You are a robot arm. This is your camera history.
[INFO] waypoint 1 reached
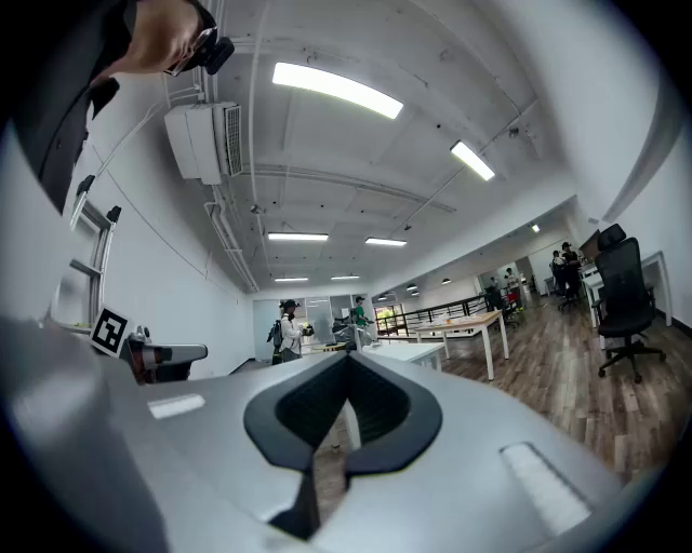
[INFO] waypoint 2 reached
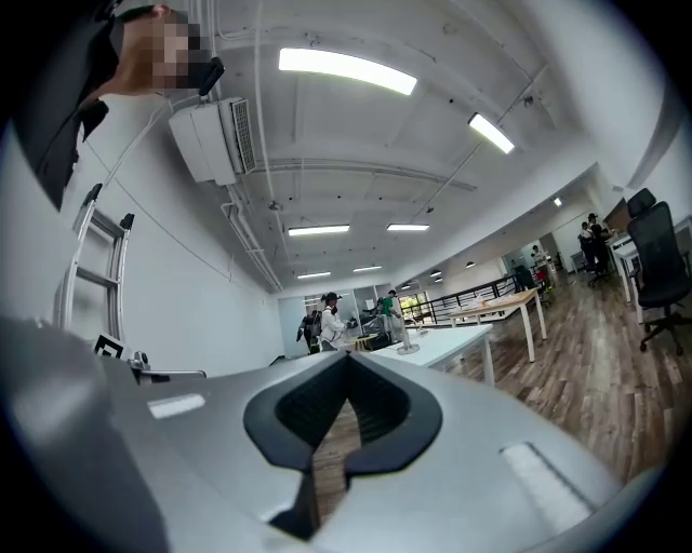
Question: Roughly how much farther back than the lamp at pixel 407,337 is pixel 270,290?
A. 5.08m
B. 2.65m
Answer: A

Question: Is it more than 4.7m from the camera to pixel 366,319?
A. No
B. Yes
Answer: A

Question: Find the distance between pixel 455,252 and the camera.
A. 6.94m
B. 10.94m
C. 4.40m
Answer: C

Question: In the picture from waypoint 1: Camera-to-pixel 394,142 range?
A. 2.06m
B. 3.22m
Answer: A

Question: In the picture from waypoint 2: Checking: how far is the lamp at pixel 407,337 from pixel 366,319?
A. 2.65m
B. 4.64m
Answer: A

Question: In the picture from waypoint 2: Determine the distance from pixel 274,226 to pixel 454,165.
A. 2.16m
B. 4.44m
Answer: B

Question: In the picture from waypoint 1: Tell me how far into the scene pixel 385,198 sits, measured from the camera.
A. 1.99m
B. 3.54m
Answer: B

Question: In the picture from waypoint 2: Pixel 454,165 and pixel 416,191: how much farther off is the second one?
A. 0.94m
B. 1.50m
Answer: A

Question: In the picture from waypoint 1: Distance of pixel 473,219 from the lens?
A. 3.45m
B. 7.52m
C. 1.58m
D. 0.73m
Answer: A

